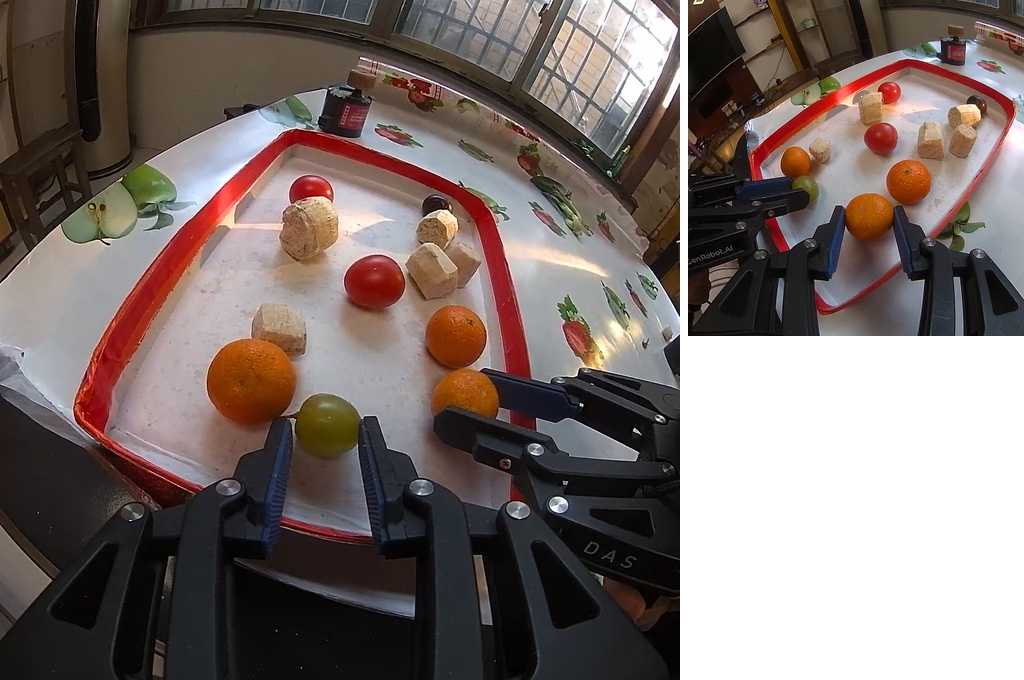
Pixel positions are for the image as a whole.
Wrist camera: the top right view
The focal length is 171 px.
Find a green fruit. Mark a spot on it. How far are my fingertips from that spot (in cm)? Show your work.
Where the fingertips would meet: pixel (868, 213), depth ≈ 12.9 cm
Green fruit: pixel (807, 187), depth ≈ 14.7 cm
Forward = object depth − fingertip depth = 14.7 − 12.9 = 1.8 cm
Right of the fingertips ≈ -5.5 cm
Down from the fingertips ≈ -1.8 cm
Distance = √(forward² + right² + down²) = √(1.8² + (-5.5)² + (-1.8)²) = 6.1 cm
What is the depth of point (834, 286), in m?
0.11
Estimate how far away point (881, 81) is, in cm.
25.4
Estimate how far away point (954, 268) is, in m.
0.06
